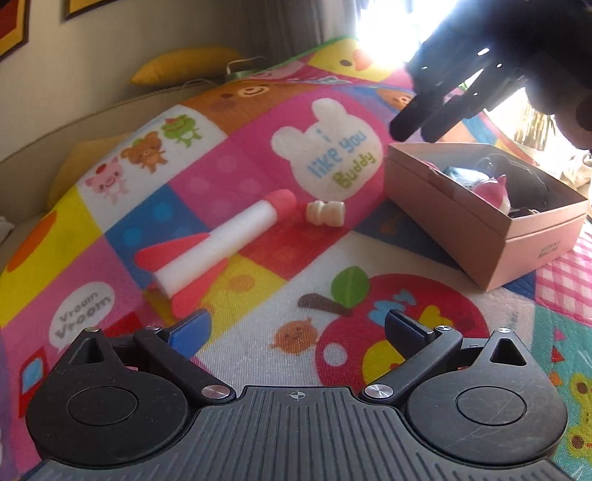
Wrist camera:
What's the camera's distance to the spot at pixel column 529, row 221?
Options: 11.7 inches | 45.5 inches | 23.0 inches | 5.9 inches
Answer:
5.9 inches
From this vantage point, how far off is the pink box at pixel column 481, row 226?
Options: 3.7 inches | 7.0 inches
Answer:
7.0 inches
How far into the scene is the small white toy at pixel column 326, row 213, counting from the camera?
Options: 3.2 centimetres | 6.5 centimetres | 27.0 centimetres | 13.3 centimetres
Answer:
27.0 centimetres
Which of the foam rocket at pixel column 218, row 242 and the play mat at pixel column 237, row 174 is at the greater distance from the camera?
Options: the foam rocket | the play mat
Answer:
the play mat
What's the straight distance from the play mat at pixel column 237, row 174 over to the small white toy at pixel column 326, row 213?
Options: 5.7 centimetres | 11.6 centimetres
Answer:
11.6 centimetres
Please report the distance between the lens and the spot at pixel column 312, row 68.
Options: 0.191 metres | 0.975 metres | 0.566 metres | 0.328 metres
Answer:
0.566 metres
